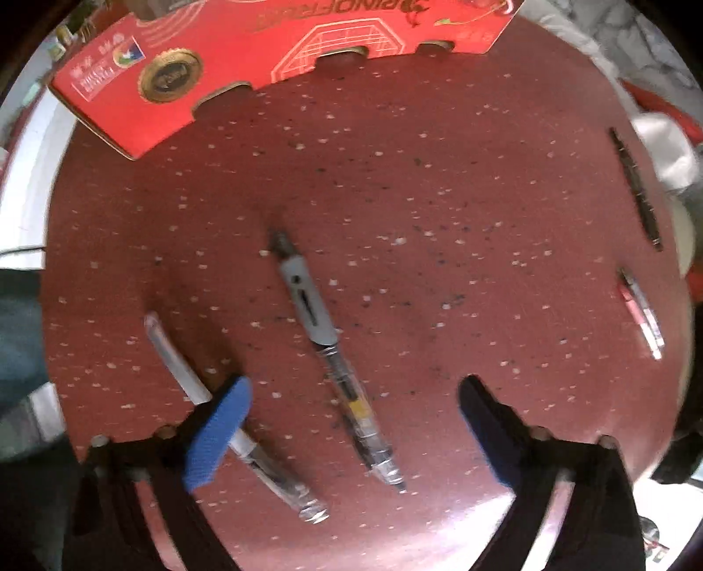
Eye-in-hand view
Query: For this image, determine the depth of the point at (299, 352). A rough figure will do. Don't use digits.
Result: Twelve centimetres.
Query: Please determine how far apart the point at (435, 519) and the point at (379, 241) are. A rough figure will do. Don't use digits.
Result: Seventeen centimetres.
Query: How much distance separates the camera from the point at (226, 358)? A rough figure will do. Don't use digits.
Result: Twelve centimetres.
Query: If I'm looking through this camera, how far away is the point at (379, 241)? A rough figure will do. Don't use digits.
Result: Thirteen centimetres.
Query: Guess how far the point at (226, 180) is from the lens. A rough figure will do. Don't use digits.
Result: Twelve centimetres.
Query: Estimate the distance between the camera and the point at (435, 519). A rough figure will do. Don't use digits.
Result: Twelve centimetres.
